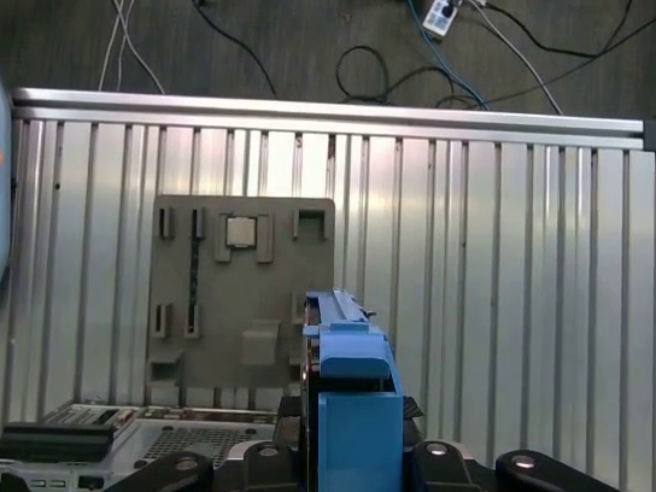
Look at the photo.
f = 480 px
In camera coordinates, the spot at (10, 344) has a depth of 535 mm.
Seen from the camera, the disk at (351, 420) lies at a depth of 119 mm.
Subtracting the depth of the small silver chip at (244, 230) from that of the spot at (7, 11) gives 829 mm.
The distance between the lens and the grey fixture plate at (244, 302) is 542 mm.
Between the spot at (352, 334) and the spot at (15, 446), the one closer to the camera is the spot at (352, 334).
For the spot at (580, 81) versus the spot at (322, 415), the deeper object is the spot at (580, 81).
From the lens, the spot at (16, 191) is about 536 mm away.
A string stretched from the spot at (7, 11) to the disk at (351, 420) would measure 1740 mm.
